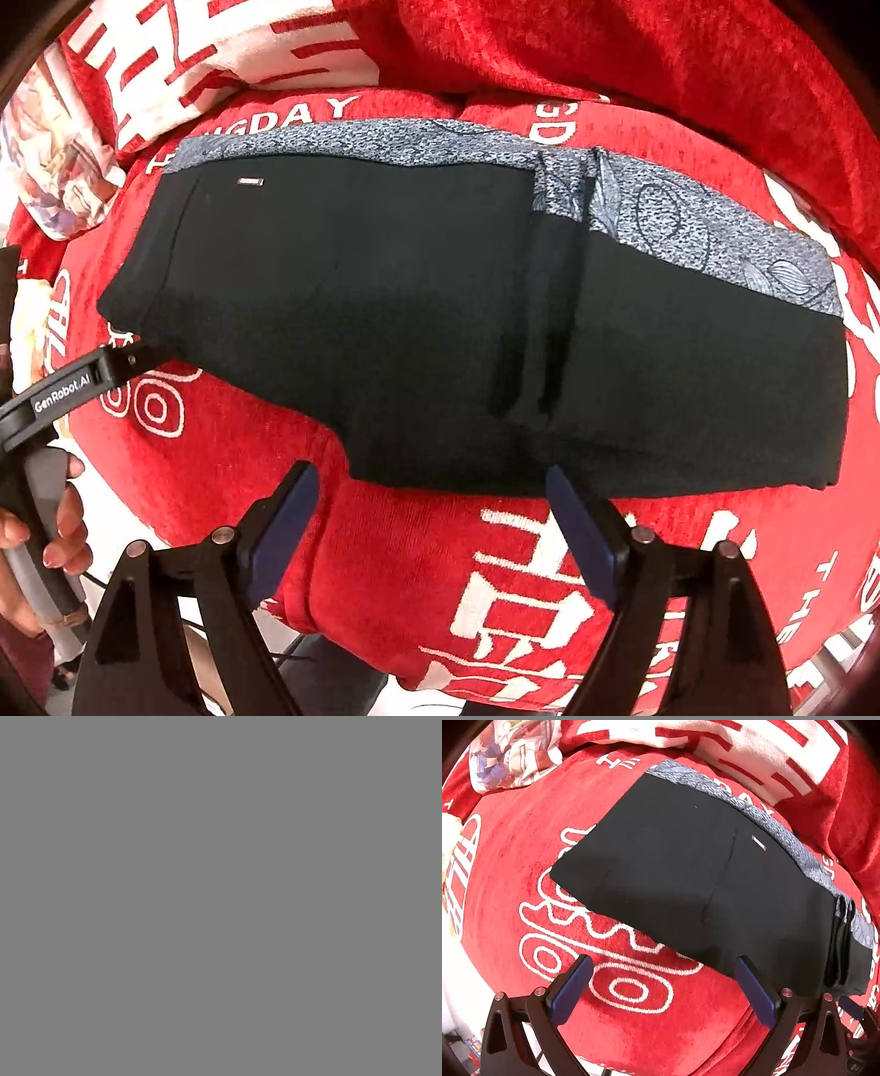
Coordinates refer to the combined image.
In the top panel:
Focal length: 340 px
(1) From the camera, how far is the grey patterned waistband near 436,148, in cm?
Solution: Somewhere near 17.8 cm.
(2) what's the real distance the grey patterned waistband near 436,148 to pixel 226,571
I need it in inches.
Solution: They're about 9.0 in apart.
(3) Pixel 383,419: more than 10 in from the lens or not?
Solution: No
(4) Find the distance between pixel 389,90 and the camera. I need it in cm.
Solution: About 21.1 cm from the camera.
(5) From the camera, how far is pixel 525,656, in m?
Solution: It's roughly 0.157 m from the lens.
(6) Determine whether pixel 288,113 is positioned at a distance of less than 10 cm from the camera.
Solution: No
